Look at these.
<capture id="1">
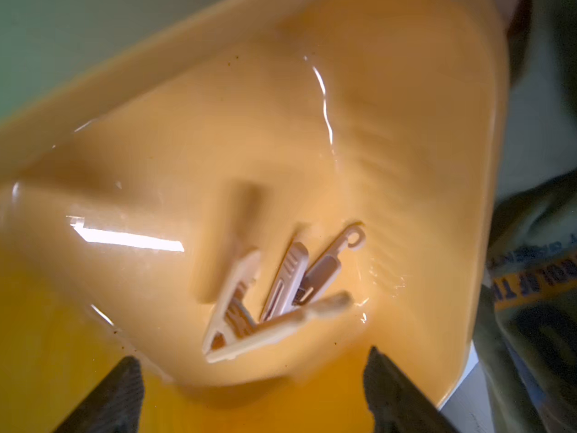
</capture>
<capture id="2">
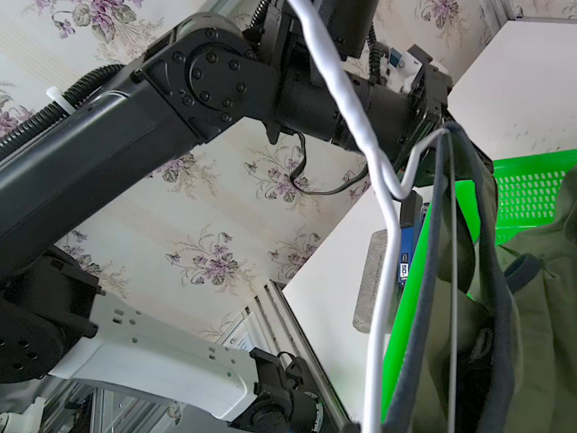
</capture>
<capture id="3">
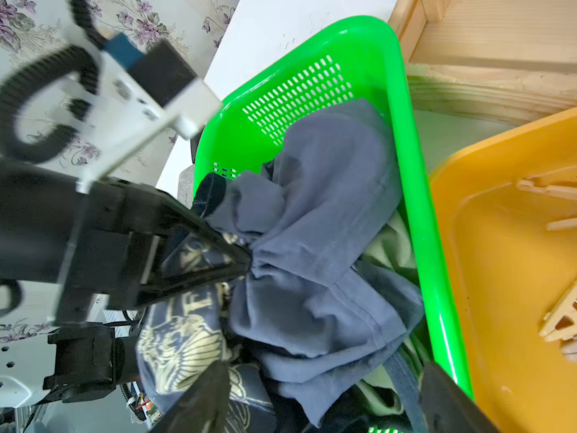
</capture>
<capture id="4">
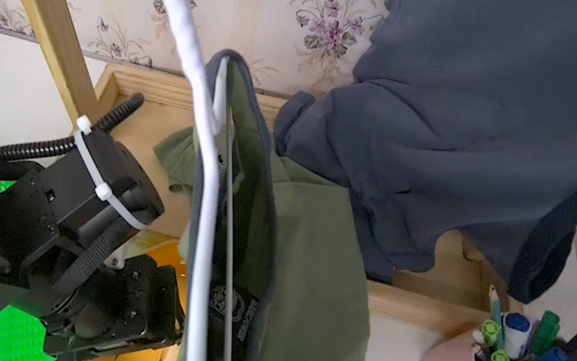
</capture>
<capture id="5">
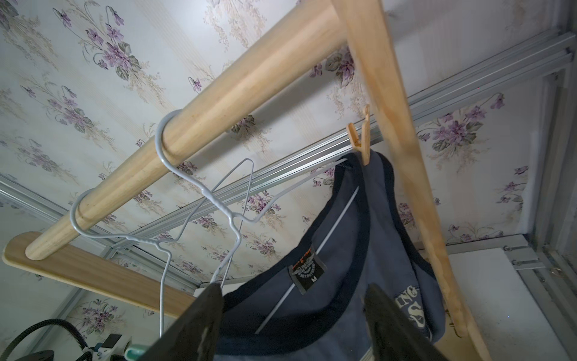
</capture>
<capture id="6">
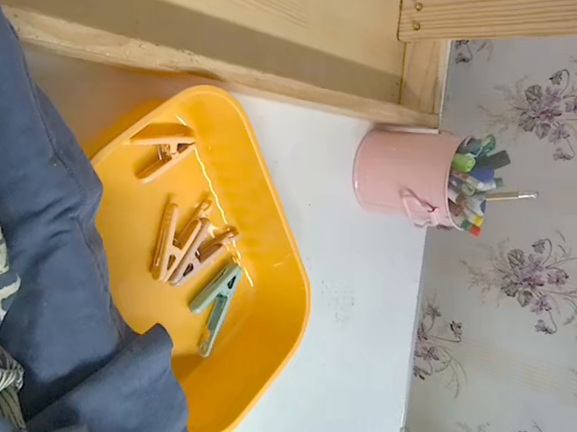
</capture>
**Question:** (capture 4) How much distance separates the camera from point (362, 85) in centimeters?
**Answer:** Estimated at 56.4 cm.

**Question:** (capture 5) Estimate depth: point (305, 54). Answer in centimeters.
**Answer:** About 10.7 cm.

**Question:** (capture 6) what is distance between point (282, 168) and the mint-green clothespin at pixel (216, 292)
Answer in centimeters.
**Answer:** Just about 13.6 cm.

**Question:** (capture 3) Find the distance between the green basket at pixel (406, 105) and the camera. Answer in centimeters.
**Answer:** I'd estimate 19.4 cm.

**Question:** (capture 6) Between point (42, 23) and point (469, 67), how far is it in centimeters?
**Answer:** Best guess: 68.3 cm.

